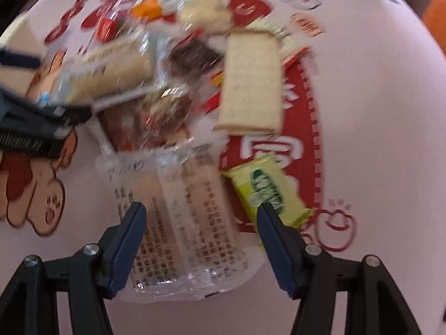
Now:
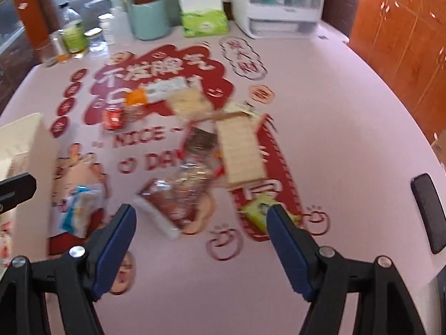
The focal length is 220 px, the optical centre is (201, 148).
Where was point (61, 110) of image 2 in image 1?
[66, 17]
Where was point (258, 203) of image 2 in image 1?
[255, 169]
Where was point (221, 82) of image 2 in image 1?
[255, 1]
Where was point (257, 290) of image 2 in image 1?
[205, 300]
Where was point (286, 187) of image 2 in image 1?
[307, 157]
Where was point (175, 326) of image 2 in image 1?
hidden
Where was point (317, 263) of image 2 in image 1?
on the gripper
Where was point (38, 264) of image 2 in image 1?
on the gripper
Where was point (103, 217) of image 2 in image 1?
hidden
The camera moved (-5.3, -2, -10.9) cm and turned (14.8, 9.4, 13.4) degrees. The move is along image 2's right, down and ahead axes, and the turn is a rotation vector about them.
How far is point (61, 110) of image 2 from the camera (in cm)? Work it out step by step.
In image 1: (66, 17)
Lens distortion: too large to triangulate
Depth by eye ≈ 43.8 cm
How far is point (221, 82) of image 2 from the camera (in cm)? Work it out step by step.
In image 1: (255, 1)
Lens distortion: too large to triangulate
Depth by eye ≈ 44.6 cm
